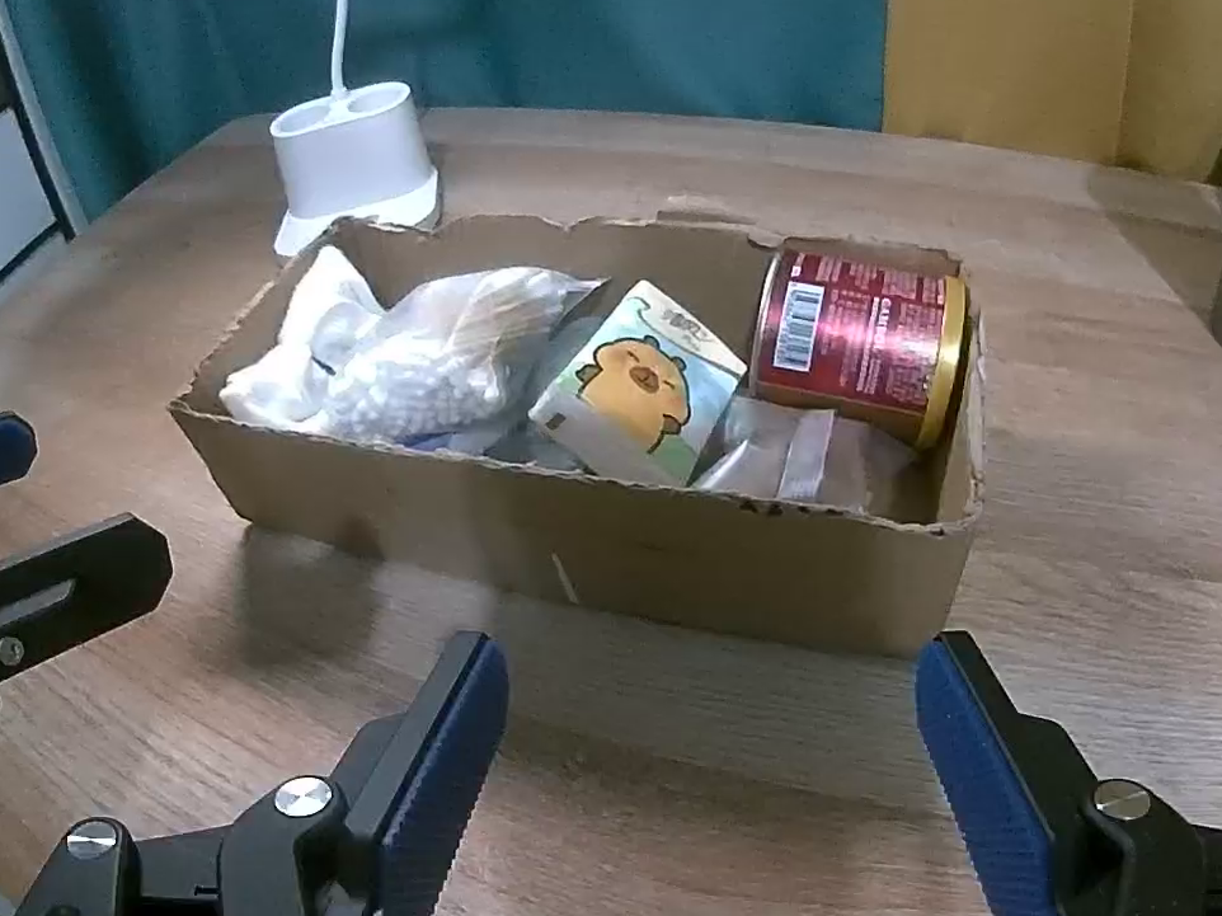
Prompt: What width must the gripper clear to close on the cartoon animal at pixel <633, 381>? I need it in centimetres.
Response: about 3.4 centimetres

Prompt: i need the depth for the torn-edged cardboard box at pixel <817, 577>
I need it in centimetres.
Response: about 19.8 centimetres

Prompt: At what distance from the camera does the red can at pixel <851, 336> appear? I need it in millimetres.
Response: about 229 millimetres

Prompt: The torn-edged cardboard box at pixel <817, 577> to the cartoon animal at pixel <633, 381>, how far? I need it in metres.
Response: about 0.076 metres

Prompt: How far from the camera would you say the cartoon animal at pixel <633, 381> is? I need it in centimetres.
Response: about 22.4 centimetres

